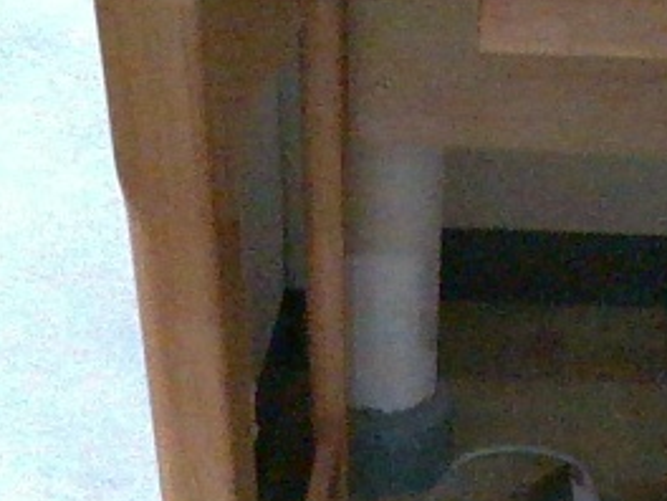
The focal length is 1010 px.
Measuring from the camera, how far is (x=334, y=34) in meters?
0.768

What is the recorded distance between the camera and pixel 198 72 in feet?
1.204

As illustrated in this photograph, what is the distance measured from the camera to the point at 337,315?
0.883 meters

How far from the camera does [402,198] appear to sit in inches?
35.47

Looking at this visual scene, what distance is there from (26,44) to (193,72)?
33.6 cm

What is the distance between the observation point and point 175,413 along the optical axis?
1.419ft

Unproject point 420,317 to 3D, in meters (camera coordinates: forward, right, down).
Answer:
(0.959, 0.084, 0.064)

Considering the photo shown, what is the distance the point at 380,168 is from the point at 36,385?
0.335m

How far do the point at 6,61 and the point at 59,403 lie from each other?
26.0 centimetres

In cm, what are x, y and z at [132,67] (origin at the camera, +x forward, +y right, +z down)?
(36.9, -6.9, -6.3)

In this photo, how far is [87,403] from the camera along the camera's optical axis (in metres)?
0.784

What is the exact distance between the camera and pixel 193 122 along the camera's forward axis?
1.223 feet

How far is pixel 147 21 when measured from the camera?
362 mm

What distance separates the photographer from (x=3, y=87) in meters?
0.677

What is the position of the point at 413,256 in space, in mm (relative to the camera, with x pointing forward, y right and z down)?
(928, 74, 6)
